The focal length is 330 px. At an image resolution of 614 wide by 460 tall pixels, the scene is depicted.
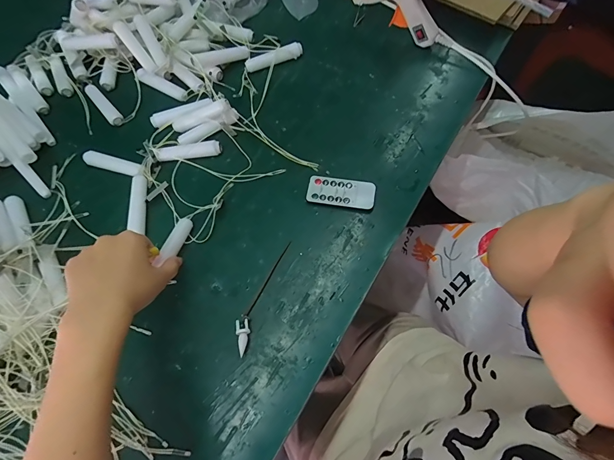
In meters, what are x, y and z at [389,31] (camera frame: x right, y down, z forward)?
(0.132, -0.317, 0.524)

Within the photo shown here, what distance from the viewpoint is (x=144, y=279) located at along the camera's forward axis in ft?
0.998

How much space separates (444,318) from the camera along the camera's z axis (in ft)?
2.210

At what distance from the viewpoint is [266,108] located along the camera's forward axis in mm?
482

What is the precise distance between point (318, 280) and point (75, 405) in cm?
23.7

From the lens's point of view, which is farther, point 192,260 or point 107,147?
point 107,147

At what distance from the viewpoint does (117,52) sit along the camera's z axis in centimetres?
52.8

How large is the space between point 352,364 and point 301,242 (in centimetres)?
31.7

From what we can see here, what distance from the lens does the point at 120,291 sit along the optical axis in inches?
10.93

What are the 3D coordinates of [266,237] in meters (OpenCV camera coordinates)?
(-0.049, 0.010, 0.403)

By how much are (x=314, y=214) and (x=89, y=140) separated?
360 mm

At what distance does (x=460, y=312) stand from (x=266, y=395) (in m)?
0.462

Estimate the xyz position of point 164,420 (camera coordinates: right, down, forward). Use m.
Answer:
(-0.143, 0.192, 0.332)

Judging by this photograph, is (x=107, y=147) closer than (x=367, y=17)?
Yes

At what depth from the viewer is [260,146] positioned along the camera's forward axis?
0.456m

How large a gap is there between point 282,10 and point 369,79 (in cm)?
22.0

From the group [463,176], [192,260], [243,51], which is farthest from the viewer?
[463,176]

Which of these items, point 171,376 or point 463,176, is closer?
point 171,376

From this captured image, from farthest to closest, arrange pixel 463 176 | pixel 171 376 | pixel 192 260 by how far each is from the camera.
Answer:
pixel 463 176, pixel 192 260, pixel 171 376

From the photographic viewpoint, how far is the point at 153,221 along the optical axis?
42.6 centimetres

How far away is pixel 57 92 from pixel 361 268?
0.548 m

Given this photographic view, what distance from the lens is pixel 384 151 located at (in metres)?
0.446

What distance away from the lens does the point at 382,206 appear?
1.335 ft
